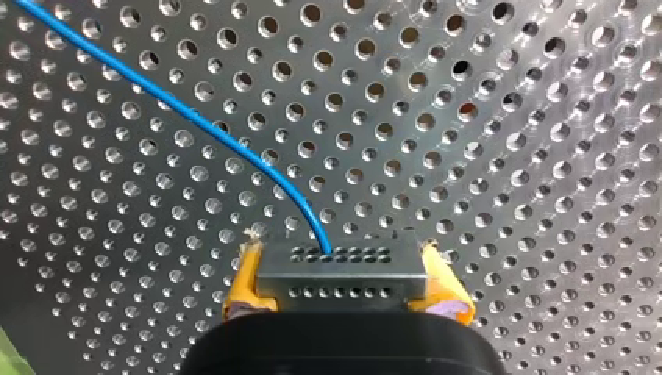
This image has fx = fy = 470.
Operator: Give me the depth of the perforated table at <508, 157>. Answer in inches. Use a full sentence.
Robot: The perforated table at <508, 157> appears at a camera distance of 9.2 inches.
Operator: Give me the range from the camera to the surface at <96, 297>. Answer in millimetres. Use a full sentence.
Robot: The camera sees the surface at <96, 297> at a depth of 298 millimetres.
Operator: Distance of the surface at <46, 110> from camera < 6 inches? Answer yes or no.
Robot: No
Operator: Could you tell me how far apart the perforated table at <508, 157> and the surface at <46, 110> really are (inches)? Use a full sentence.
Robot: A string stretched from the perforated table at <508, 157> to the surface at <46, 110> would measure 9.2 inches.
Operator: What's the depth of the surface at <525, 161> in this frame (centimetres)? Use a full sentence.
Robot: The depth of the surface at <525, 161> is 23.4 centimetres.
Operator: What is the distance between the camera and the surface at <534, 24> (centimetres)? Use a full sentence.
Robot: The surface at <534, 24> has a depth from the camera of 20.4 centimetres.
